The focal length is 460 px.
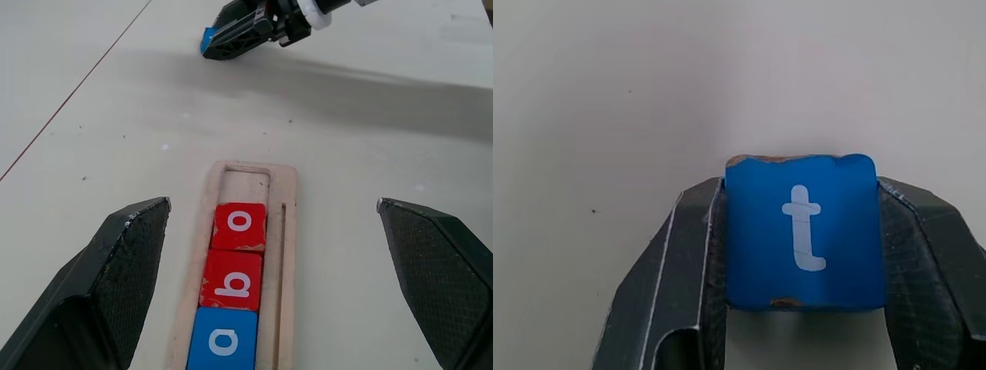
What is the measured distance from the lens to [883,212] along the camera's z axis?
0.092 meters

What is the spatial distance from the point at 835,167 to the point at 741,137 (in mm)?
29

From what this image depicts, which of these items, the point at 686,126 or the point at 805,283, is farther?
the point at 686,126

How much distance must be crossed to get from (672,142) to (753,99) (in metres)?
0.025

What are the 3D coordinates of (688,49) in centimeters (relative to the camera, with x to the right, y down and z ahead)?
(-1.4, -3.8, 12.7)

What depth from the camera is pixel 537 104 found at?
4.58 inches

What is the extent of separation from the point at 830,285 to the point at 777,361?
0.022 m

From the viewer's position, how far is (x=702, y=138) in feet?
0.385

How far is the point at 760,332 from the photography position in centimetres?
10.2

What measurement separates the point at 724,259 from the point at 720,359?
2.0cm

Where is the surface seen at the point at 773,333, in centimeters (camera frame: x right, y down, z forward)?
(0.7, 3.3, 10.3)

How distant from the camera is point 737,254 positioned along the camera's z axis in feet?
0.309

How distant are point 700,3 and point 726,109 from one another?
0.038 m

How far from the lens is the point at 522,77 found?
0.119 metres

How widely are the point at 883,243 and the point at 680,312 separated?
1.86 inches

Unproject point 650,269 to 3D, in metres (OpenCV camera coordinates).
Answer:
(-0.013, 0.012, 0.068)

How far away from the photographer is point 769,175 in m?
0.099

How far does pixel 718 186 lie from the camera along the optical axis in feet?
0.313

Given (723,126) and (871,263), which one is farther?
(723,126)

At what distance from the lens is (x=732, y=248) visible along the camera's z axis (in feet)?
0.311

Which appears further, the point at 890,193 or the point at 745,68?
the point at 745,68
